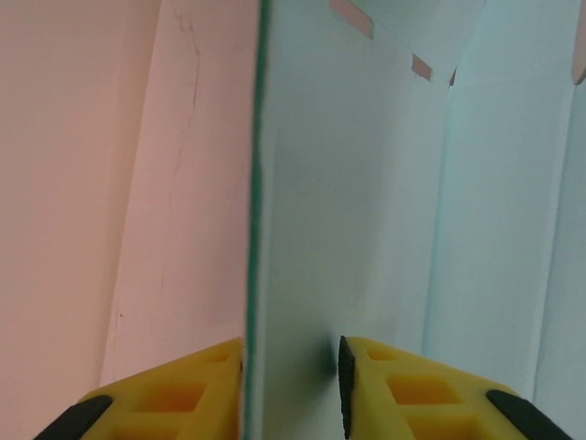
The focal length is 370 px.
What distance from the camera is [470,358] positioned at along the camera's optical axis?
0.14m

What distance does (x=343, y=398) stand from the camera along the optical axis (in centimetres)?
9.0

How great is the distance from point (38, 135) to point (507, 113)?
282mm

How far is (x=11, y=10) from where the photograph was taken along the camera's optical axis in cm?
22.2

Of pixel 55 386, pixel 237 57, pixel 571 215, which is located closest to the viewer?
pixel 571 215

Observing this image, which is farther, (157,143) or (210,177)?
(157,143)

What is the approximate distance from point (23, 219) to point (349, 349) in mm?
276

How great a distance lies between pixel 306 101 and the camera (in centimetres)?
9.3

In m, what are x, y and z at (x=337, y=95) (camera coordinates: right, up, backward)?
(0.012, 0.034, -0.101)

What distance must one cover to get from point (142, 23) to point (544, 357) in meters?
0.32

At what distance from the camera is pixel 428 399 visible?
0.233ft

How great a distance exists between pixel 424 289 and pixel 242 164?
0.12 metres

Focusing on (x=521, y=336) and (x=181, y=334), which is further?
(x=181, y=334)

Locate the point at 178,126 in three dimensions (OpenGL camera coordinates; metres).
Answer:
(-0.081, 0.067, -0.260)

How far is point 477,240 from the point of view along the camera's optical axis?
136 millimetres

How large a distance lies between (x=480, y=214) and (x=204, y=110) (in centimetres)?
18.0

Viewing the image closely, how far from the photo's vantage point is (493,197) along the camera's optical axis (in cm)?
13.2

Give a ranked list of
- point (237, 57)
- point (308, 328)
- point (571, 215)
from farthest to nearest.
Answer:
point (237, 57)
point (571, 215)
point (308, 328)

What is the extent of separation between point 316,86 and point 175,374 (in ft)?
0.24

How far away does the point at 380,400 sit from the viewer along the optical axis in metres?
0.06

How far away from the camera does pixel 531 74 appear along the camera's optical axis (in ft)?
0.41

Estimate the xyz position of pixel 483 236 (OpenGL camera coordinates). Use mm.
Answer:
(70, -6, -135)
